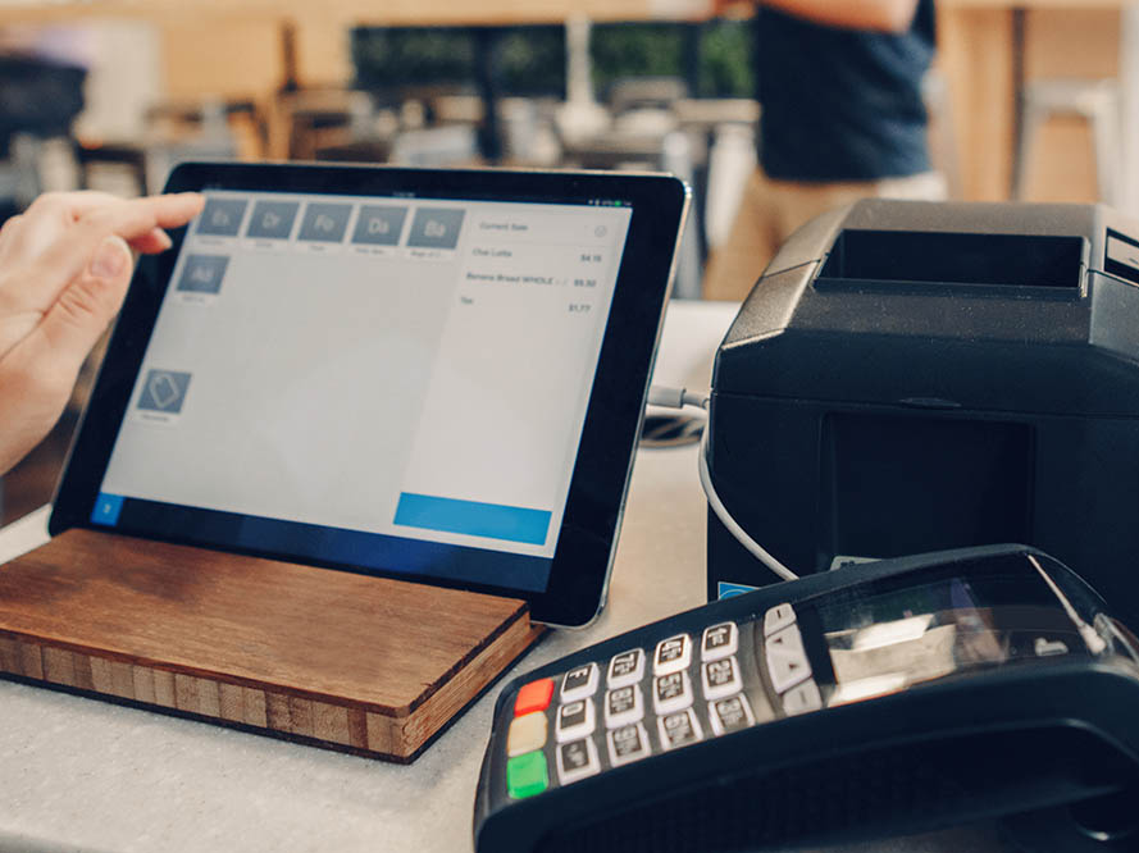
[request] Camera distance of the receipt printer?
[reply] 62.6 centimeters
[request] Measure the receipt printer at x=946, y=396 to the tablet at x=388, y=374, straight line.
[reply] 20.4 centimeters
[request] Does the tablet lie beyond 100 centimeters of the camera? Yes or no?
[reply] No
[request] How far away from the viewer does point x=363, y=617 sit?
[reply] 65.0 centimeters
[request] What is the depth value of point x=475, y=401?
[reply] 68.8 centimeters
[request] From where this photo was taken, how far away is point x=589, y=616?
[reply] 65.8 centimeters
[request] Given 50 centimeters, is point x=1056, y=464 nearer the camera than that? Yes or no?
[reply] No
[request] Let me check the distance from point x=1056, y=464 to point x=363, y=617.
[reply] 23.2 centimeters
